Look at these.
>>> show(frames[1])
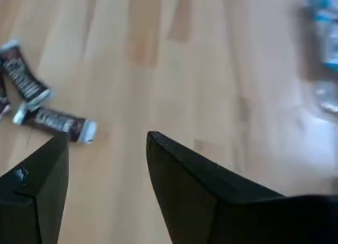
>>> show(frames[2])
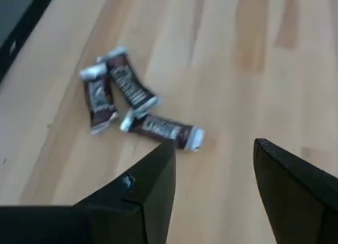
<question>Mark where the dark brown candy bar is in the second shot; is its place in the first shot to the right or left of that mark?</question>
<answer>Left.</answer>
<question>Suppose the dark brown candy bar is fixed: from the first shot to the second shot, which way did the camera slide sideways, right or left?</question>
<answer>Left.</answer>
